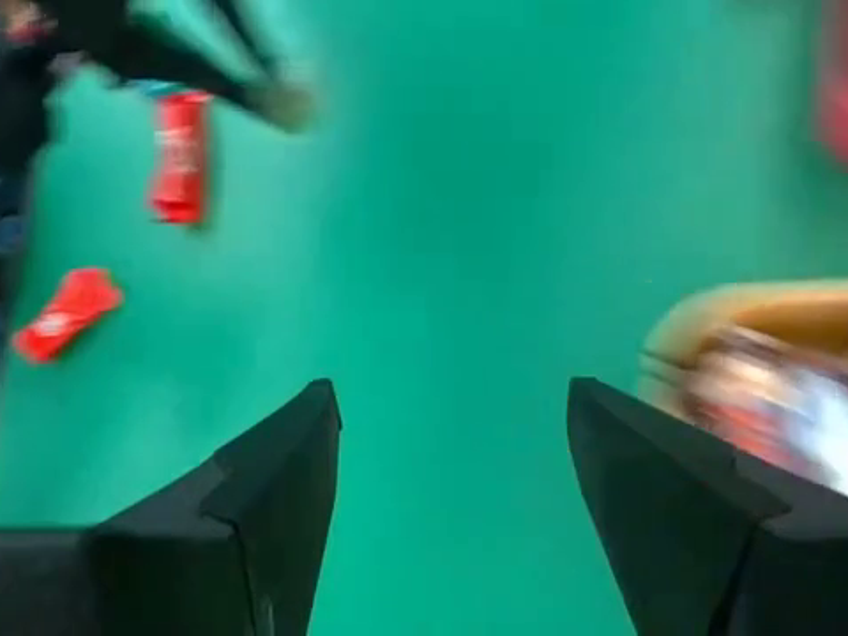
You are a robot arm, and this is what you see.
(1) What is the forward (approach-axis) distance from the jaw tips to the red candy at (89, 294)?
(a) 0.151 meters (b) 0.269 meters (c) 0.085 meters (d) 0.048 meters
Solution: b
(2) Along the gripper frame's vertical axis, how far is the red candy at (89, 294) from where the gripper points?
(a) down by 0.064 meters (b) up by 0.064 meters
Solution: a
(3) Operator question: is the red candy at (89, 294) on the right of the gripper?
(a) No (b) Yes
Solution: a
